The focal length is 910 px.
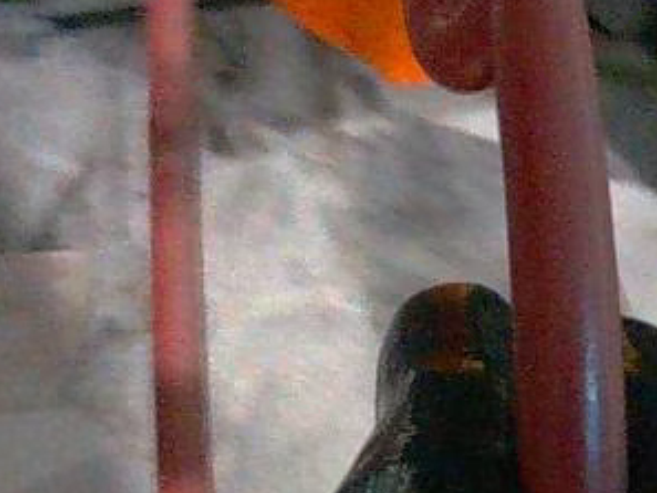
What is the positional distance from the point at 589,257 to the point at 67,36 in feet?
3.80

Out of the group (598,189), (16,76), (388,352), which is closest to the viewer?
(598,189)

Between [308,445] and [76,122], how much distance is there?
46.3 cm

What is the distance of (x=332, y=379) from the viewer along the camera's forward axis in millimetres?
870

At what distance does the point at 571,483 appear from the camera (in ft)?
0.19

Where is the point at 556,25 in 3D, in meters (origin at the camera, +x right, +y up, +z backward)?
(0.017, 0.017, -0.067)

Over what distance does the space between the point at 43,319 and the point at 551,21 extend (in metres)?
0.89

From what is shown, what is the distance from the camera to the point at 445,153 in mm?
1059

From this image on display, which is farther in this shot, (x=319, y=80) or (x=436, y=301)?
(x=319, y=80)

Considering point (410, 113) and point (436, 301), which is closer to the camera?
point (436, 301)

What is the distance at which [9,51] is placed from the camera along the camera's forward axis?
1118 millimetres

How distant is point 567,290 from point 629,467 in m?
0.01

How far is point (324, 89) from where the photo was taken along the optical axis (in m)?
1.12

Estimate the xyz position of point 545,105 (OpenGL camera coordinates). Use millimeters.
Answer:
(16, 10, -65)

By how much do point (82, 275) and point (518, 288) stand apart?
2.978ft

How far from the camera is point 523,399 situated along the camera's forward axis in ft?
0.20

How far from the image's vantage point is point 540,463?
59 mm

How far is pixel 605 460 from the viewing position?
58 millimetres

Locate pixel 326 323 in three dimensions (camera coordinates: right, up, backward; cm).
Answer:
(0.0, -7.8, -90.5)

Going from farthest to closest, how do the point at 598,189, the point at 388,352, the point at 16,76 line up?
the point at 16,76 → the point at 388,352 → the point at 598,189

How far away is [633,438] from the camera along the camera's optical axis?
0.06m

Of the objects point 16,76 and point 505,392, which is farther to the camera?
point 16,76

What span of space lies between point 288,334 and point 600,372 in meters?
0.84
